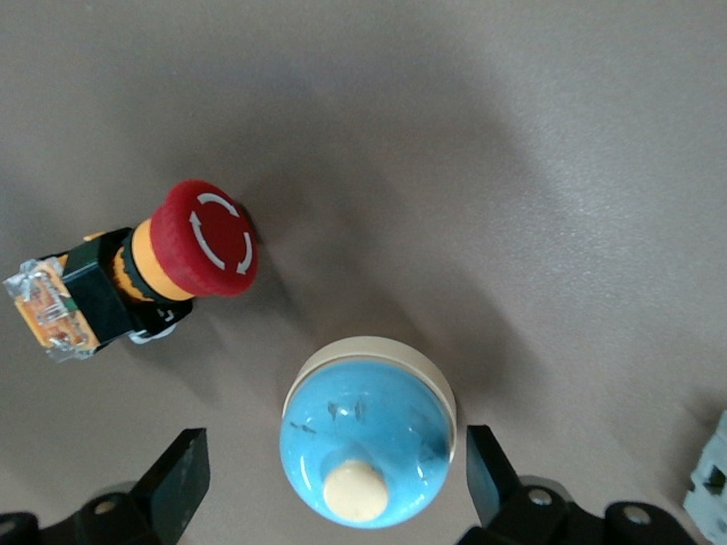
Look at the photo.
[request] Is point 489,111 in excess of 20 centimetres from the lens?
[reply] No
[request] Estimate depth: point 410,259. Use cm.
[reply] 14.9 centimetres
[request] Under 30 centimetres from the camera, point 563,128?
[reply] Yes
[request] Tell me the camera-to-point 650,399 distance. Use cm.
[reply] 15.0 centimetres
